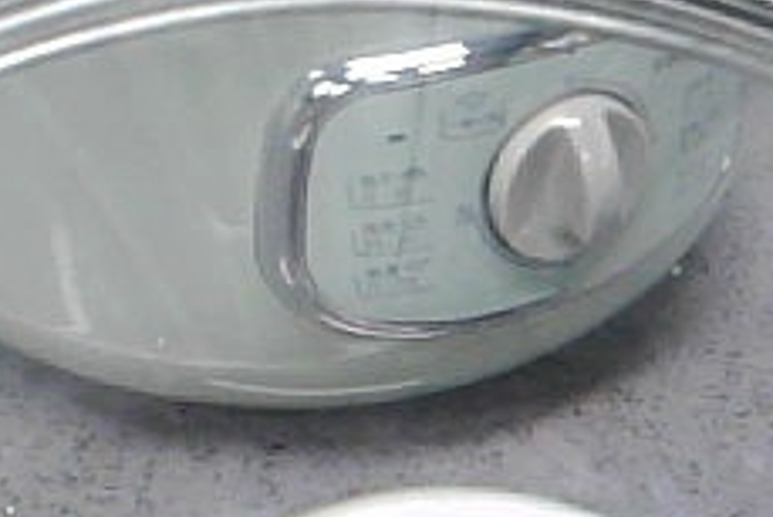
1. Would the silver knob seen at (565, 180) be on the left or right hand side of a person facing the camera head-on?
left
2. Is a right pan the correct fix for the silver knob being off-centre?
yes
